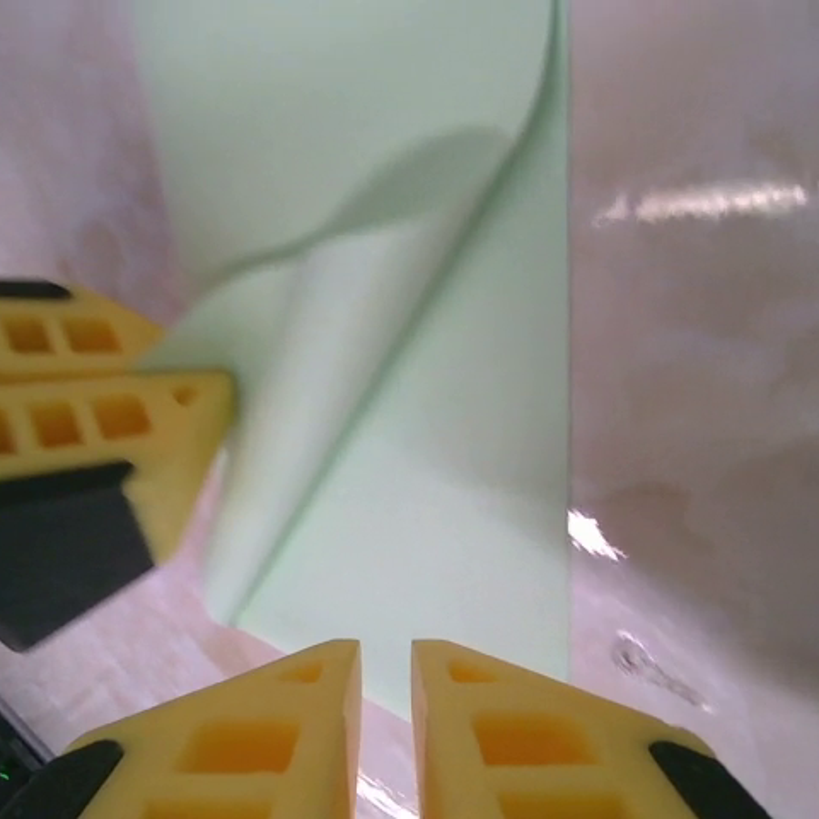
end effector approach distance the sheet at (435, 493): 3.3cm
